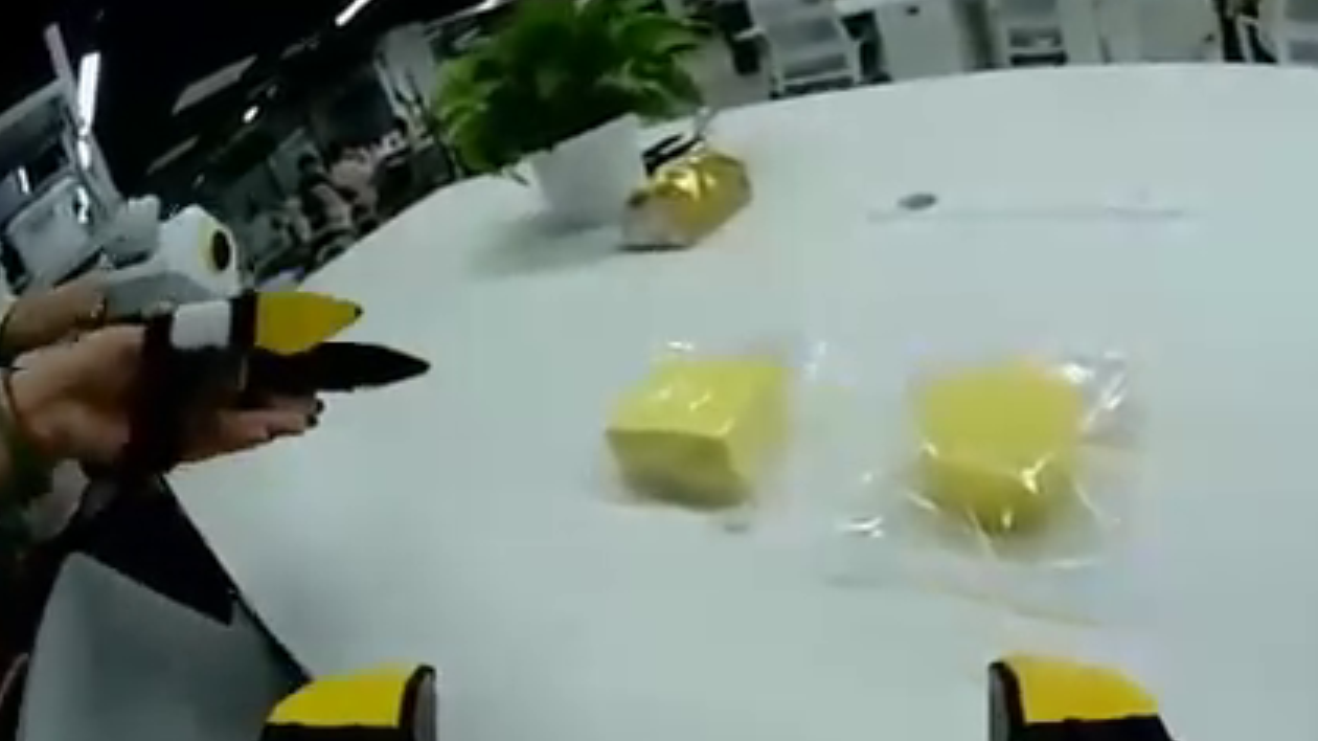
If the arm drove the camera straight at either of the potted plant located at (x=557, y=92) or the square yellow block located at (x=695, y=431) at the same speed, which would leave less time to stop before impact?
Answer:
The square yellow block
Does the potted plant fail to be farther from the camera than the square yellow block located at (x=695, y=431)?
Answer:
No
If you convert top-origin pixel y to y-up coordinates using y' = height - y, which has the smaller y', the square yellow block located at (x=695, y=431) or the potted plant?
Answer:
The square yellow block
